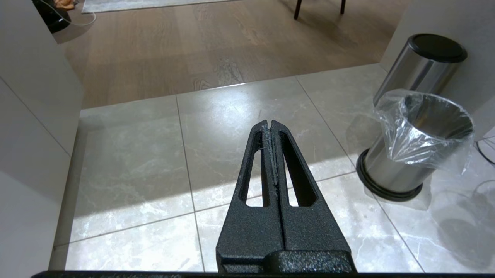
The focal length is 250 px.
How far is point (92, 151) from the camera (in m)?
0.98
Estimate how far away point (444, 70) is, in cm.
90.4
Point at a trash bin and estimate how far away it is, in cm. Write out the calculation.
Pixel: (427, 124)
Endpoints: (399, 200), (435, 95)
Size in the image = √((435 - 399)² + (200 - 95)²) = 111 px
Actual size ≈ 36.5 cm
Distance from the camera = focal length · actual size / size in the image = 250 · 36.5 / 111 = 82.2 cm
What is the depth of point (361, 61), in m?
1.46
